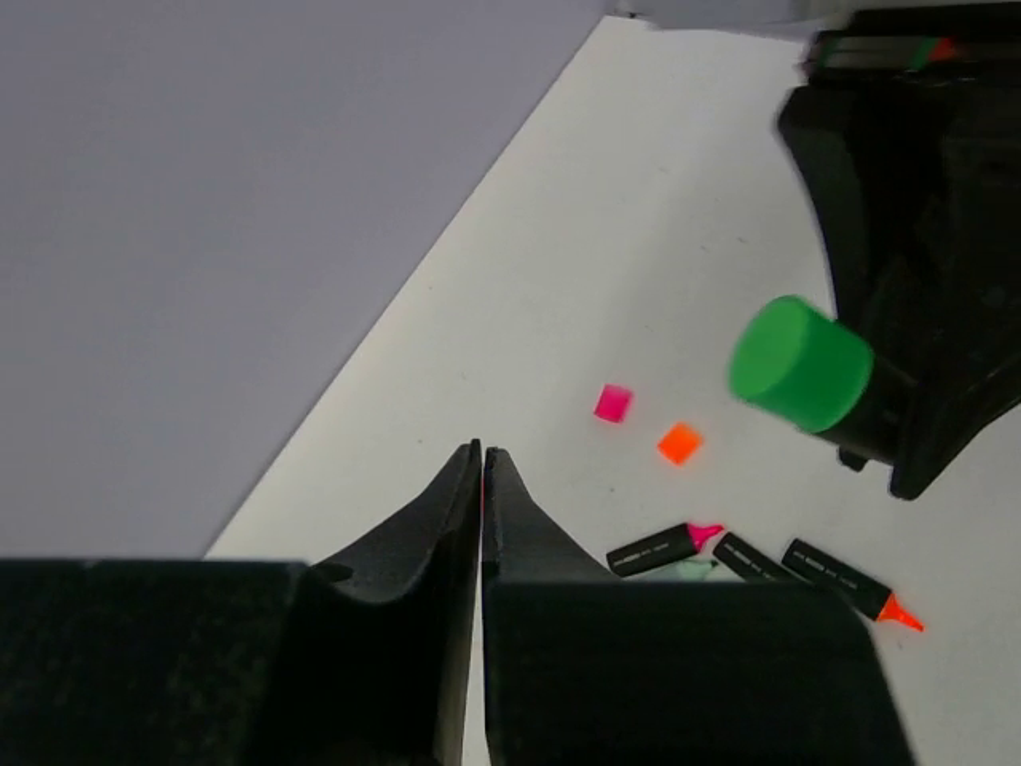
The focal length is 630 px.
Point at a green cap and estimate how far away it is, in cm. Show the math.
Location: (800, 366)
Edge pixels: (777, 414), (825, 317)
Size in pixels = √((825 − 777)² + (414 − 317)²) = 108 px
Real size ≈ 2.4 cm
Distance from the camera = focal length × real size ÷ size in pixels = 630 × 2.4 ÷ 108 = 14.0 cm
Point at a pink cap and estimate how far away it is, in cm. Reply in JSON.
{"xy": [699, 533], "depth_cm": 51.7}
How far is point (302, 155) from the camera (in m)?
0.581
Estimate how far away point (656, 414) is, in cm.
57.9
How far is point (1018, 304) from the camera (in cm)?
14.2
